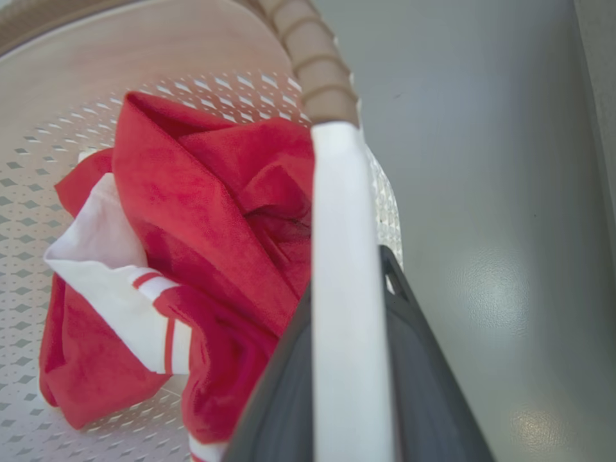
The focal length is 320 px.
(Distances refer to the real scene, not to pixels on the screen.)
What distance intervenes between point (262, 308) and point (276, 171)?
0.224 ft

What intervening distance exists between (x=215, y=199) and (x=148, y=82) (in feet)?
0.273

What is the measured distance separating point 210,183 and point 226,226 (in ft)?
0.075

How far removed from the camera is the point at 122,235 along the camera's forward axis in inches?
7.07

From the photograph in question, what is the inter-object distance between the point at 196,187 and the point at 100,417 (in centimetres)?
16.2

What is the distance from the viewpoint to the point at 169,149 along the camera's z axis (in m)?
0.159

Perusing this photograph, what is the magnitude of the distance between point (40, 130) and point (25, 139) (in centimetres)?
1.1

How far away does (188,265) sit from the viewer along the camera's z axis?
165 mm

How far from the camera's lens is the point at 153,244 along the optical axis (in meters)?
0.177

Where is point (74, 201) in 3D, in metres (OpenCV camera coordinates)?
(-0.144, -0.018, 0.207)

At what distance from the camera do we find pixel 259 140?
16.4 cm

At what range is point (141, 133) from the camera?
160 millimetres

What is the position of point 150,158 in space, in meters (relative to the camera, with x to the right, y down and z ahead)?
(-0.076, -0.035, 0.160)

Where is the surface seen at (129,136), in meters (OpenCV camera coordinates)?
(-0.086, -0.046, 0.162)

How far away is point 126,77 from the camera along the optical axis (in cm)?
17.7

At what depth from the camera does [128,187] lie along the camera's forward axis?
0.163 meters

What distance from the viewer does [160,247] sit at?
17.5 cm

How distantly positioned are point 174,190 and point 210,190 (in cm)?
1.8
